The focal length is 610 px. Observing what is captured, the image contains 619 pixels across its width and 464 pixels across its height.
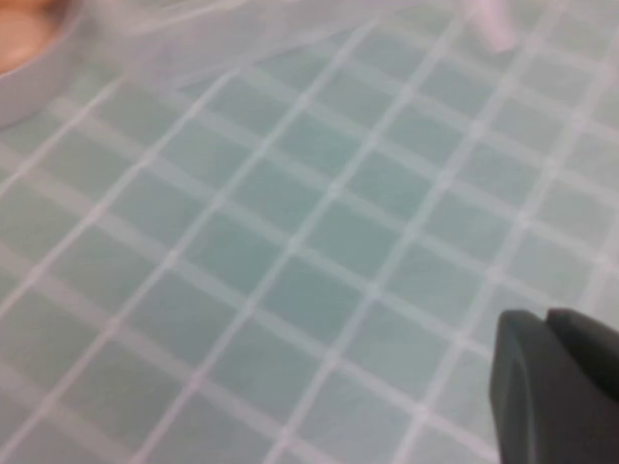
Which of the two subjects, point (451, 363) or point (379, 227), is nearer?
point (451, 363)

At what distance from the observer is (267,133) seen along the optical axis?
34.4 centimetres

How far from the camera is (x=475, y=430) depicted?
0.888 ft

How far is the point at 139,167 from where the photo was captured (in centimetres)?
32.7

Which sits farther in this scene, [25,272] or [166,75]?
[166,75]

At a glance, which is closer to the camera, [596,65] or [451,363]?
[451,363]

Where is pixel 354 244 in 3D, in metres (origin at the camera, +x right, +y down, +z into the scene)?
(0.023, 0.006, 0.314)

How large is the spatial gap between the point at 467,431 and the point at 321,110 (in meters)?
0.190

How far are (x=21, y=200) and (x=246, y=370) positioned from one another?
146 millimetres

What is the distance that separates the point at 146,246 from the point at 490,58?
23.8 centimetres

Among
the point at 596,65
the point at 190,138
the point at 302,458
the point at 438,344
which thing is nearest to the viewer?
the point at 302,458

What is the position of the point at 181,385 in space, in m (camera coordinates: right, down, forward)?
(-0.057, 0.068, 0.271)

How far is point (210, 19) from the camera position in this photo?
30.9cm

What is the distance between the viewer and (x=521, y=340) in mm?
98

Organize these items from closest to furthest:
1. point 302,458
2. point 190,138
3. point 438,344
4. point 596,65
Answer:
point 302,458 → point 438,344 → point 190,138 → point 596,65

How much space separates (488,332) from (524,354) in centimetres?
21.1

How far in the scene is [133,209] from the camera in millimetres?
314

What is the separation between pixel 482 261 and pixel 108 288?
186 millimetres

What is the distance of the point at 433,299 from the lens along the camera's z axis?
30.1cm

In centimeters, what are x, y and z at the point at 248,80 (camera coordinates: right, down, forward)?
(-3.6, -8.9, 36.1)

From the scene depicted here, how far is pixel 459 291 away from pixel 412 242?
0.114 feet

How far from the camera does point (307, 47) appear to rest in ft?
1.231

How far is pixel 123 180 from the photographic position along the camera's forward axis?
322 mm
